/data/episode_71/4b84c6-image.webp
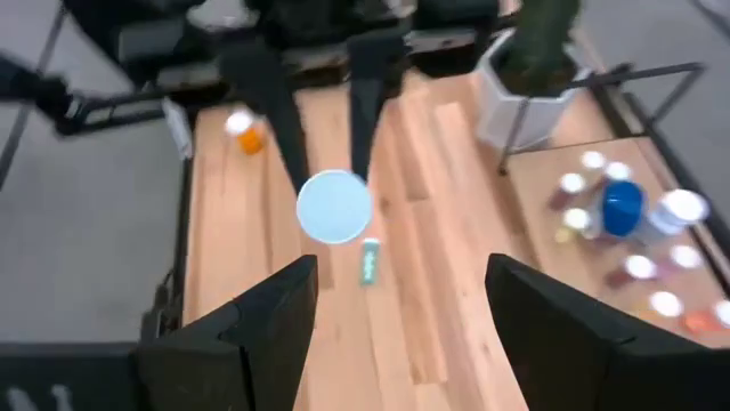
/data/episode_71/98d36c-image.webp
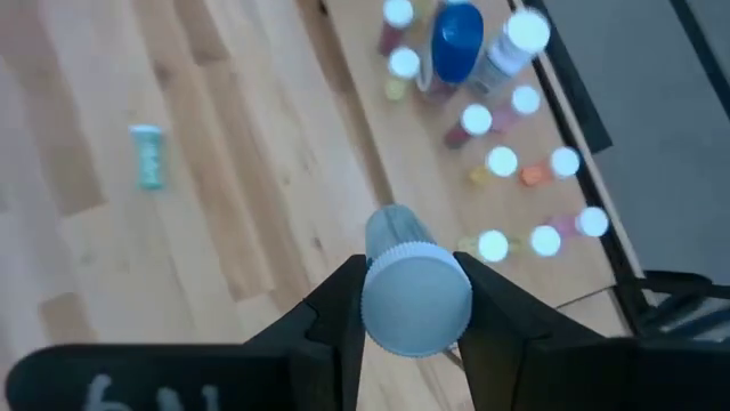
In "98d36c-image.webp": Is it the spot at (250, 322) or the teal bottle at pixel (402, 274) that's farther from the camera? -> the spot at (250, 322)
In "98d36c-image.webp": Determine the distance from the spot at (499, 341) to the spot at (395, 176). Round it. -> about 31 cm
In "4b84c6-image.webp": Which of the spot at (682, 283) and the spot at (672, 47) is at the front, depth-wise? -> the spot at (682, 283)
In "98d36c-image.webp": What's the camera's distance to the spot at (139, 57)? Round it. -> about 41 cm
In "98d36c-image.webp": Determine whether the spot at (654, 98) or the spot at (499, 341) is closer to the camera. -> the spot at (499, 341)
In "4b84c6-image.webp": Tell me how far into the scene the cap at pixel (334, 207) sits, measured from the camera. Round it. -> about 13 cm
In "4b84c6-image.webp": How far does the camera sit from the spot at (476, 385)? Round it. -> about 47 cm
